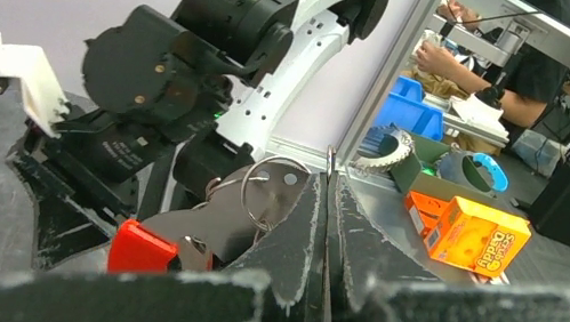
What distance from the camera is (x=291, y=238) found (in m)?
0.10

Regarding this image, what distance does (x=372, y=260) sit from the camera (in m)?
0.08

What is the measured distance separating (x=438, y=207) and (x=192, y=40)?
2.200ft

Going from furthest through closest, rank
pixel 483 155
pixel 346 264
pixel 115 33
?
pixel 483 155
pixel 115 33
pixel 346 264

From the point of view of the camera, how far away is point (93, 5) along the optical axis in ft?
2.49

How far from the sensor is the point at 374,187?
0.91 metres

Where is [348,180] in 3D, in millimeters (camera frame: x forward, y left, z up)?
(893, -118, -35)

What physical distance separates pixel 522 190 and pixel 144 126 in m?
3.50

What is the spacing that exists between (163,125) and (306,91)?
53.6cm

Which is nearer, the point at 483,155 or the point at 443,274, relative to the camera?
the point at 443,274

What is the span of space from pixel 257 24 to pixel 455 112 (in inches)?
46.23

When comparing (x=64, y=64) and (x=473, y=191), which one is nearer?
(x=64, y=64)

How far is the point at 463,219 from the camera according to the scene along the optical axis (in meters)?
0.76

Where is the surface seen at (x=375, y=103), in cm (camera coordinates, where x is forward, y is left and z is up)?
(87.0, -16.3, 10.4)

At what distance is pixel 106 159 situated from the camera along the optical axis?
377 millimetres

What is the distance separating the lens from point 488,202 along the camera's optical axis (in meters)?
0.93

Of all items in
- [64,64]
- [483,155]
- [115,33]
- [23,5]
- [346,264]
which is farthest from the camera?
[483,155]

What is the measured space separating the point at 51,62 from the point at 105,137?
50.8 cm

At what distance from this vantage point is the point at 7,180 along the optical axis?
0.59 m

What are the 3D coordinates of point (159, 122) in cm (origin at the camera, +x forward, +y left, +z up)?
(33.9, 8.3, 2.6)

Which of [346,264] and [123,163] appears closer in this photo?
[346,264]

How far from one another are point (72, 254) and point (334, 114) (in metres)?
0.56

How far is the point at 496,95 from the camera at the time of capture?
140.3 cm
